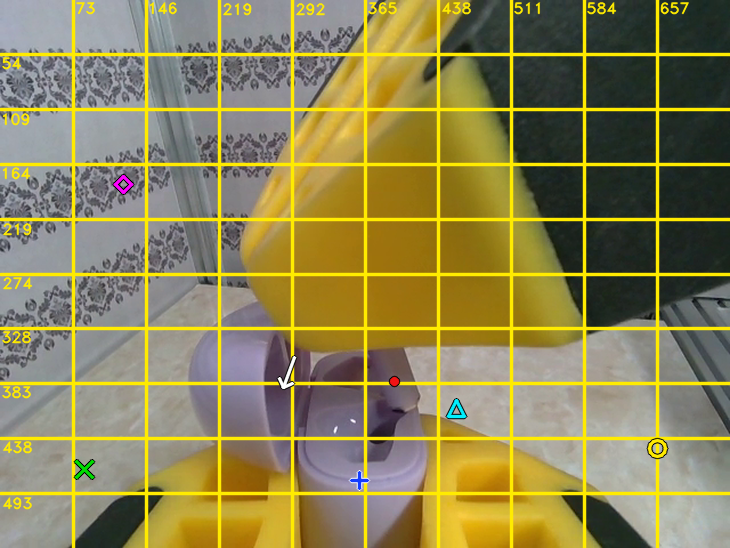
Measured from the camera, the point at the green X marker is 42.4 cm away.
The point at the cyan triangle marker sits 46.2 cm from the camera.
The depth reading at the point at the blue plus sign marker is 6.8 cm.
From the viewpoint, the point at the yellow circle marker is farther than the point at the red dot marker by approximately 31.5 cm.
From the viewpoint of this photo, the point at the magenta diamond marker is 65.2 cm away.
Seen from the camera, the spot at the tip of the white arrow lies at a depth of 8.1 cm.
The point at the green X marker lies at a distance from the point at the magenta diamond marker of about 40.1 cm.
